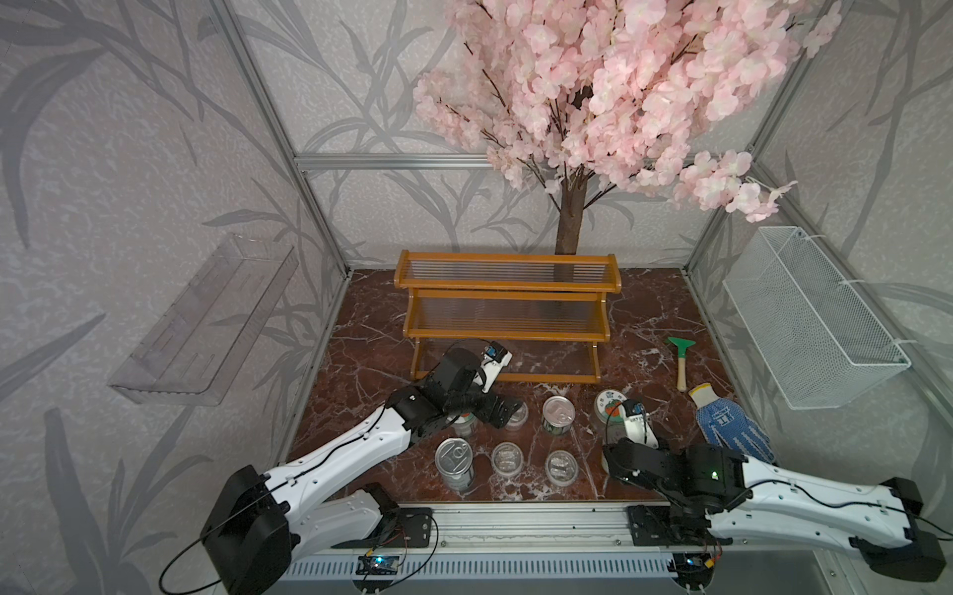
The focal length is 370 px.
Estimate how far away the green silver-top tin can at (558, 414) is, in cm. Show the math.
Opposite edges: (558, 395), (558, 434)
Actual size ≈ 8.7 cm
Apparent size = 434 − 395 = 39 px
Distance from the camera = focal length × actual size / apparent size = 370 × 8.7 / 39 = 82.5 cm
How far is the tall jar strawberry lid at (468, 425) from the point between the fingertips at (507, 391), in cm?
12.6
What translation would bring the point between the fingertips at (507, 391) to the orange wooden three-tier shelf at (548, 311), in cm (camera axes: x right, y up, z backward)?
13.3, 16.3, -34.0
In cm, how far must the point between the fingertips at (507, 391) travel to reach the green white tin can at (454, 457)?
16.8
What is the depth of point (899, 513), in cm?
45.3
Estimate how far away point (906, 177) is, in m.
0.617
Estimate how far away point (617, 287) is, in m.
0.783
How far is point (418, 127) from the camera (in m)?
0.915
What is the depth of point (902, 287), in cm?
62.1
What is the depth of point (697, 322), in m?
1.095
